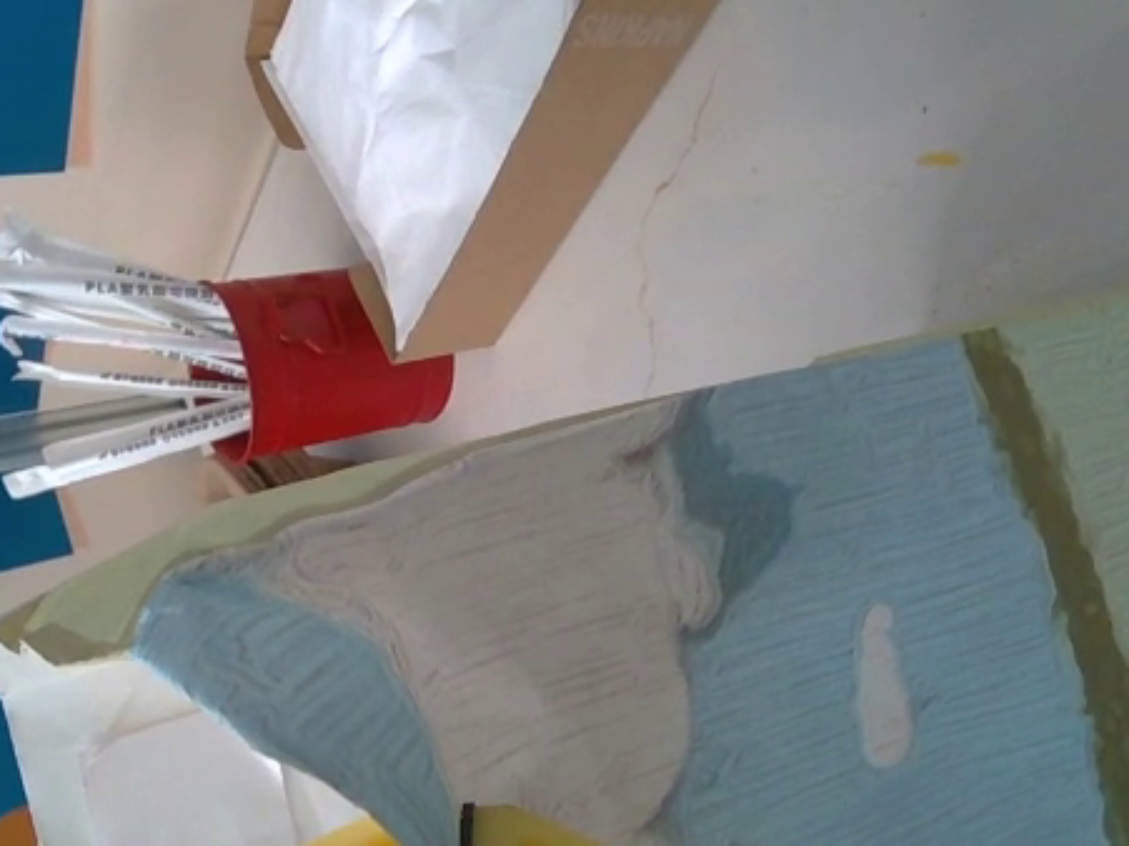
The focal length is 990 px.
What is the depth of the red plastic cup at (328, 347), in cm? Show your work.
Real span ~ 8.4 cm
Edge pixels: (320, 274), (339, 438)
Apparent span = sqrt((339 - 320)**2 + (438 - 274)**2) = 165 px
Distance = focal length * real span / apparent span = 990 * 8.4 / 165 = 50.4 cm
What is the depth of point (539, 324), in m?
0.452
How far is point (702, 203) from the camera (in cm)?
35.4
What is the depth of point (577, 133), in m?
0.361
